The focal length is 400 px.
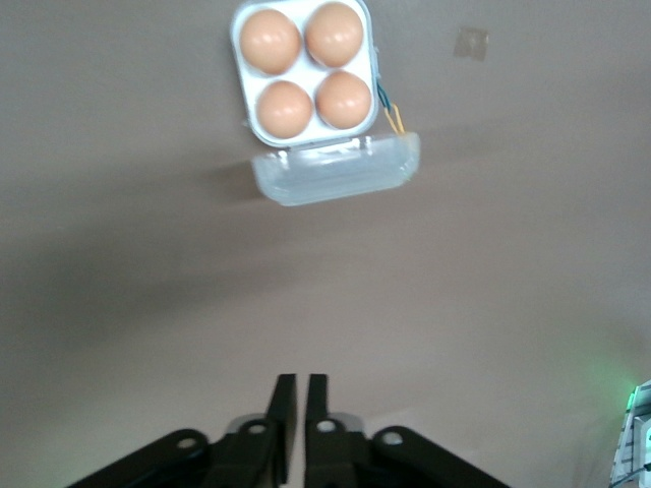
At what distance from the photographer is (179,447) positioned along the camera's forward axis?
107mm

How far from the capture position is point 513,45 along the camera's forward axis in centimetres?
34.5

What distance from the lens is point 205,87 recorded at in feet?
1.04

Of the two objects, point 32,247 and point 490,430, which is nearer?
point 32,247

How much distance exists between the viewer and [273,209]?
36.7cm

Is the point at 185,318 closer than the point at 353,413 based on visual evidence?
Yes

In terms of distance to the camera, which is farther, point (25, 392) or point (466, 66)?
point (25, 392)

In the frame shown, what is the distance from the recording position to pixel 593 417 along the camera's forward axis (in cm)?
58.1

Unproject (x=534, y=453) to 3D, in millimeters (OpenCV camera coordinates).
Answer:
(311, 311, 591)

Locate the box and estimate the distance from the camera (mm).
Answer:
(306, 66), 292 mm

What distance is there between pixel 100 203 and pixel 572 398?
2.083 feet

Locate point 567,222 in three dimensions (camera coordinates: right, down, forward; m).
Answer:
(0.263, -0.029, 0.431)

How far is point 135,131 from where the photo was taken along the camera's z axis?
12.57 inches

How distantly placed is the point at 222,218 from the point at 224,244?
2.6 cm

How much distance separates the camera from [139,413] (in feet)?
1.42

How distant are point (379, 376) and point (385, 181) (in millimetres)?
310

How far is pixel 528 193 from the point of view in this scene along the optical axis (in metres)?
0.41

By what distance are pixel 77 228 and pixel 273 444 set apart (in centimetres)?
31.6
